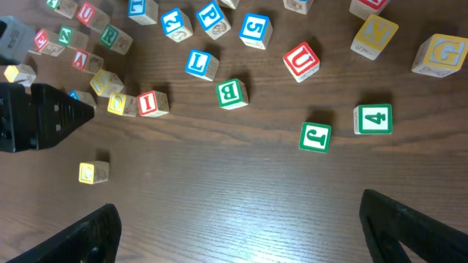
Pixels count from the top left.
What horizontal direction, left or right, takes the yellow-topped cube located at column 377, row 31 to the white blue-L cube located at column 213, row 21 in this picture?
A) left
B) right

A

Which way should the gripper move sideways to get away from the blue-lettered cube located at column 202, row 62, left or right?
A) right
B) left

A

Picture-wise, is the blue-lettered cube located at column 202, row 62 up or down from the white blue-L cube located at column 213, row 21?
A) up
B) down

B

